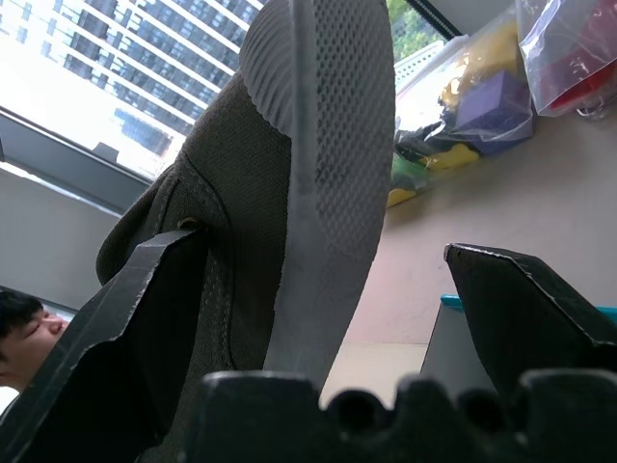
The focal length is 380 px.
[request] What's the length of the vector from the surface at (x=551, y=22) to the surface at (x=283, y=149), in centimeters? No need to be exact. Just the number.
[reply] 30
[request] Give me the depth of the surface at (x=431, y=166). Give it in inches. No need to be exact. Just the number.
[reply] 17
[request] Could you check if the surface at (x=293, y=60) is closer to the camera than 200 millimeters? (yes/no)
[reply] Yes.
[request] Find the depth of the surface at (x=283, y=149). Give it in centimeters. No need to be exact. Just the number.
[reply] 8
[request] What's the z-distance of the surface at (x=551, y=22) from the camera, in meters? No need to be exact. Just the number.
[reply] 0.27
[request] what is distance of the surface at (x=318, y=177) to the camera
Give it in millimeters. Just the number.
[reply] 81
